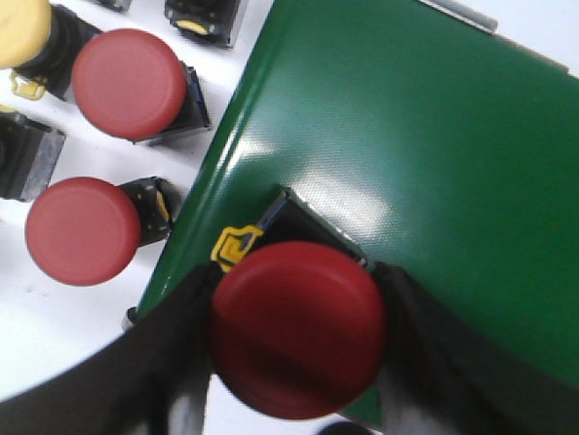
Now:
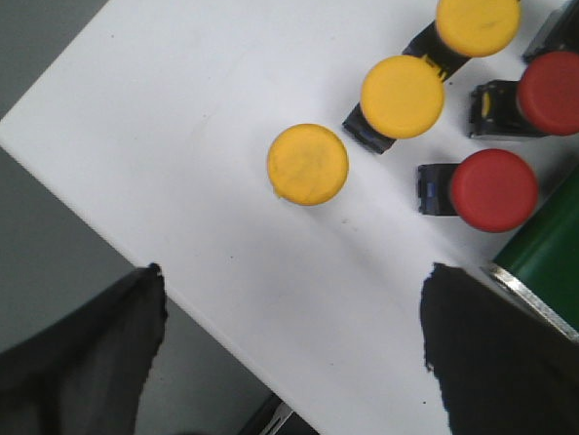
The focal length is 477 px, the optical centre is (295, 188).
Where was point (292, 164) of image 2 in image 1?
out of view
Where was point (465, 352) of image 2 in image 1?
on the gripper
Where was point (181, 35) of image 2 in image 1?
out of view
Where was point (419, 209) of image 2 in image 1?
hidden
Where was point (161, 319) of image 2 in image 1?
on the gripper
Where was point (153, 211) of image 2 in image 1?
out of view
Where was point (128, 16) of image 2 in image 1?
out of view
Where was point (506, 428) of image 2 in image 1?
on the gripper
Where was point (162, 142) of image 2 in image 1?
out of view
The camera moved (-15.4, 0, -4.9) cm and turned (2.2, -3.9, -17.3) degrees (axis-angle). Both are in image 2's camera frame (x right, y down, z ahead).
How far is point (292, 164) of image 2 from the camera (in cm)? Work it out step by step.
Same point in image 1: out of view, so can't triangulate
Depth by eye ≈ 21.9 cm
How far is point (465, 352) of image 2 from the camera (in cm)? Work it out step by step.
Same point in image 1: it moves with the camera, so can't triangulate
Depth by eye ≈ 10.0 cm
